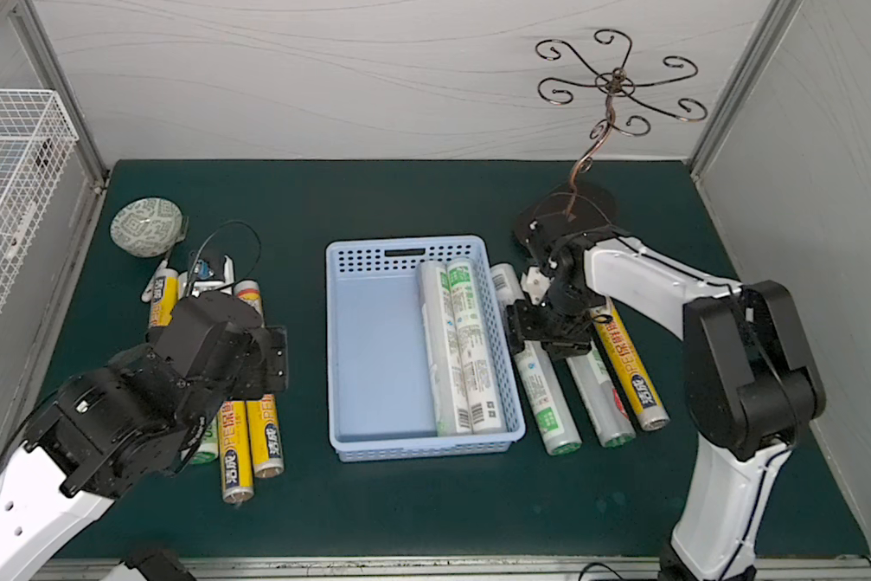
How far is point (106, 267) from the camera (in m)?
1.079
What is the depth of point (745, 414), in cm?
51.9
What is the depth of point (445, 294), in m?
1.003
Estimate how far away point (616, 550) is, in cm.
80.2
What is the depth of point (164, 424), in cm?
45.4
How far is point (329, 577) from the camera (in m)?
0.795
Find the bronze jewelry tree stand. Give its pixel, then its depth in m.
(570, 214), 1.129 m
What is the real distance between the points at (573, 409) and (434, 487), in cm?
22.4
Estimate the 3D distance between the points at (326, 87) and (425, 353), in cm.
50.3
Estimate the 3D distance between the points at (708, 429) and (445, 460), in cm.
39.6
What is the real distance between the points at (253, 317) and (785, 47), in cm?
99.5
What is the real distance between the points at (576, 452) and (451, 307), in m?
0.271
